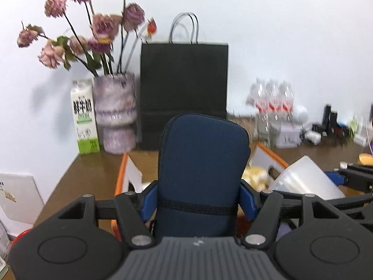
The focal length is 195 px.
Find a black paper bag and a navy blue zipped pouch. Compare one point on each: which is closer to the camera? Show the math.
Black paper bag: pixel (184, 86), depth ≈ 54.1 cm
Navy blue zipped pouch: pixel (203, 159), depth ≈ 13.3 cm
Compare the depths: 13.3 < 54.1
Closer to the camera: navy blue zipped pouch
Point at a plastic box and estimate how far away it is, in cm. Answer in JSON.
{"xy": [303, 177], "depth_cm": 16.7}
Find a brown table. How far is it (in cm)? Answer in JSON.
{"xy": [71, 177], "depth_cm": 42.5}
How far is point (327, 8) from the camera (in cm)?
61.5
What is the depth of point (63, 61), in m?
0.379
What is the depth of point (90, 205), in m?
0.081
